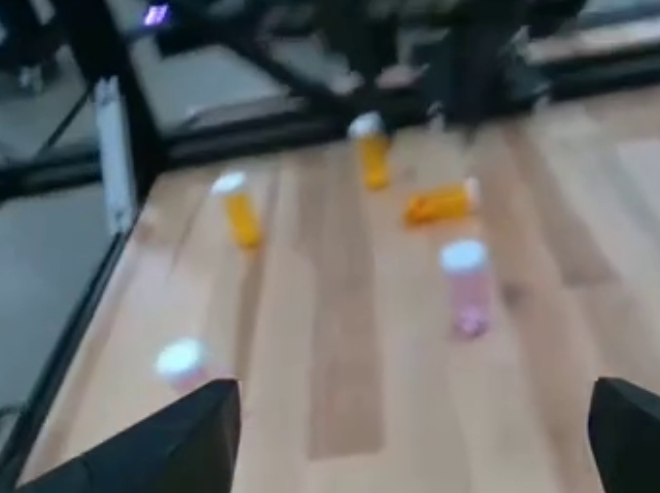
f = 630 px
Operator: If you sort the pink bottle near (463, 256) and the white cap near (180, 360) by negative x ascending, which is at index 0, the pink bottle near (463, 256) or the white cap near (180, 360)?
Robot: The pink bottle
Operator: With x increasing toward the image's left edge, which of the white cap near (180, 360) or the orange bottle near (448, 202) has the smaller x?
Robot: The orange bottle
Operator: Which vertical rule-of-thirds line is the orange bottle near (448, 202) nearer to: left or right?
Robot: Right
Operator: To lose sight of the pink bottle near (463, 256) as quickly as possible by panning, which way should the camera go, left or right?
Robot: Left
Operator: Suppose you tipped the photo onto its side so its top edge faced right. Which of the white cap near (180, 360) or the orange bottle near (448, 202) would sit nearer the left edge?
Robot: The white cap
